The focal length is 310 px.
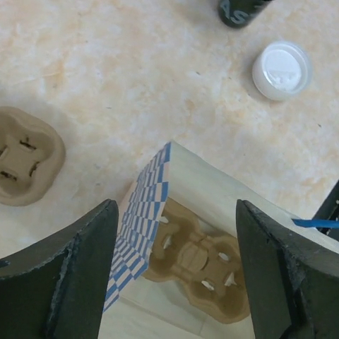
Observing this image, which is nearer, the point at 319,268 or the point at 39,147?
the point at 319,268

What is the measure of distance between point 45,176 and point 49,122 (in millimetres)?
113

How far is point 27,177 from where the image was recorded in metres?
0.392

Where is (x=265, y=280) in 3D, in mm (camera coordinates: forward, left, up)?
(100, -32, -37)

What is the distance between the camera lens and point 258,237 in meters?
0.108

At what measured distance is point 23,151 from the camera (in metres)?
0.397

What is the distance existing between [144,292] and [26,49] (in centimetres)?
39.2

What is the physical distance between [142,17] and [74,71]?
14.6 centimetres

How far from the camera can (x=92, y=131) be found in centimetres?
45.0

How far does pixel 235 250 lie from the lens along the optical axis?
1.368ft

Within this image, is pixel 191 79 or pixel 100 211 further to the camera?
pixel 191 79

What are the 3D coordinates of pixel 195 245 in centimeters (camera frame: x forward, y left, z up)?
(40.6, -3.5, -10.1)

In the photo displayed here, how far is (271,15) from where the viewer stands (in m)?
0.551

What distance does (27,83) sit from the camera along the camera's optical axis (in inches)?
17.41

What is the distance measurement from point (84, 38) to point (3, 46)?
11.5 centimetres

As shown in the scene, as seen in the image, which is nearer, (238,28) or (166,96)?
(166,96)

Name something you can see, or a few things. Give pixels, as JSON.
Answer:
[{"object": "bag", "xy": [150, 199]}]

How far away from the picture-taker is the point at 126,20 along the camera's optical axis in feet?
1.608
